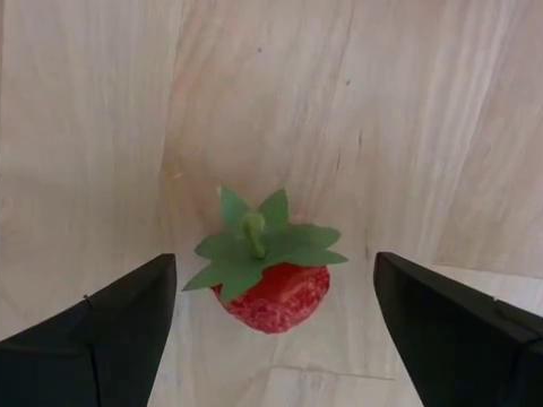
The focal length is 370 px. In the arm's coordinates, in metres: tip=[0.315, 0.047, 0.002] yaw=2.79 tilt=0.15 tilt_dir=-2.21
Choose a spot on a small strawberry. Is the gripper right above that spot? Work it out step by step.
Small strawberry: pixel (266, 275)
Going straight down, the gripper lands at: (274, 268)
Offset right in the image ≈ -0.004 m
Offset up in the image ≈ 0.004 m
Image right, in the arm's axes = (cos(yaw), sin(yaw)) = (cos(2.79), sin(2.79)) = (-0.939, 0.344)
Image up, in the arm's axes = (-sin(yaw), cos(yaw)) = (-0.344, -0.939)
Move = offset right × image right + offset up × image up = -0.004 × (-0.939, 0.344) + 0.004 × (-0.344, -0.939) = (0.002, -0.005) m
New position = tip + move = (0.315, 0.047) + (0.002, -0.005) = (0.317, 0.042) m
Distance to move = √(0.002² + (-0.005)²) = 0.005 m
Lined up (within 0.02 m)? 0.005 < 0.02, so yes
